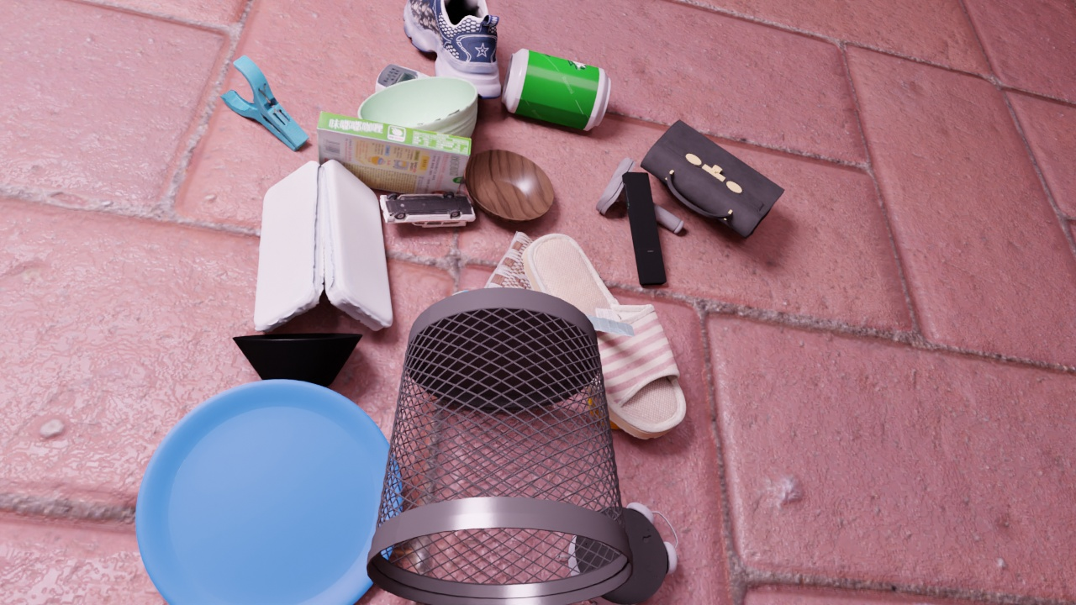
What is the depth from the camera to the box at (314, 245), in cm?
86.6
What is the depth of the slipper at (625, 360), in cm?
85.8
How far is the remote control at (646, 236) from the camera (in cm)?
99.4
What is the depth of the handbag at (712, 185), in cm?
100.2
